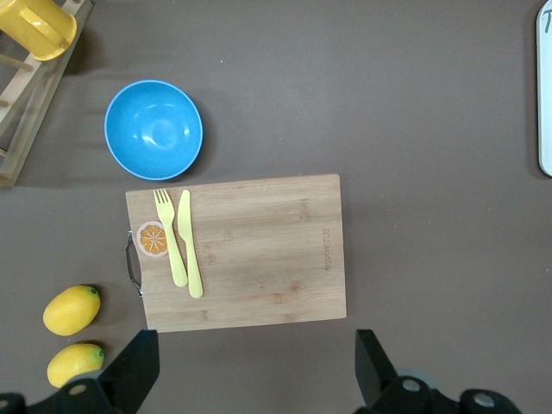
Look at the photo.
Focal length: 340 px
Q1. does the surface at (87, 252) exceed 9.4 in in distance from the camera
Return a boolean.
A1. true

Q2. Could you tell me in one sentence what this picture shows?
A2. A robot gripper hovers over a grey surface with a wooden cutting board holding a pale yellow fork and knife and a citrus slice, with a blue bowl, two lemons and a yellow mug on a wooden rack nearby.

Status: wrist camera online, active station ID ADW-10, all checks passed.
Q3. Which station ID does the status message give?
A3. The active station ID is ADW-10.

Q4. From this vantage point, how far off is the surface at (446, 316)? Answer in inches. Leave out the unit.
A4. 22.2

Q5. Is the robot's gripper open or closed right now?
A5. It's open.

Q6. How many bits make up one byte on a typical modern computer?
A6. Eight bits

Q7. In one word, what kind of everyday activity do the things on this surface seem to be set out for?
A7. Cooking

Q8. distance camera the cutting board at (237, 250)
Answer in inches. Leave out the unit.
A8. 20.8

